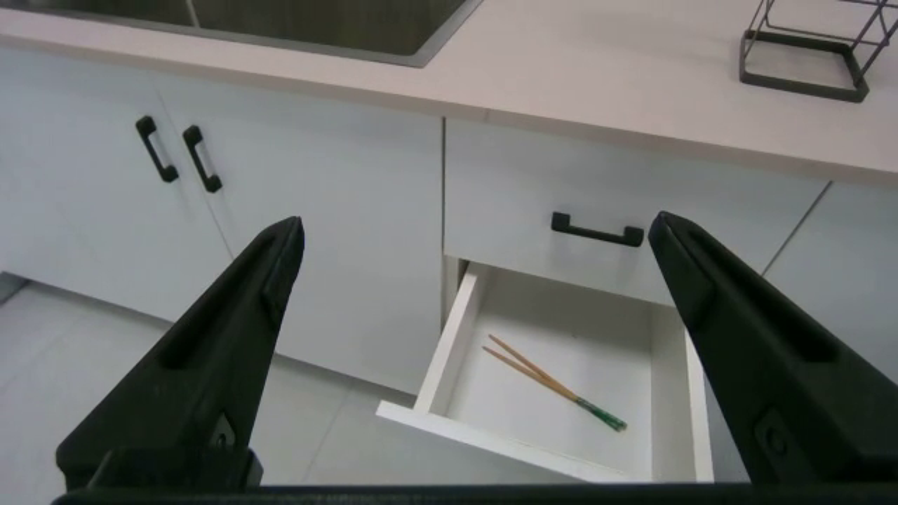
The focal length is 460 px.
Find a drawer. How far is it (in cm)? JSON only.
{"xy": [604, 338], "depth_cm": 75.4}
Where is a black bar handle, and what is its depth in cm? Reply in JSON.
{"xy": [145, 125], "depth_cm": 62.6}
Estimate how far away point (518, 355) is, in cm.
73.1
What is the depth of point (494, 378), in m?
0.707
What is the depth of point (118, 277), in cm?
97.3
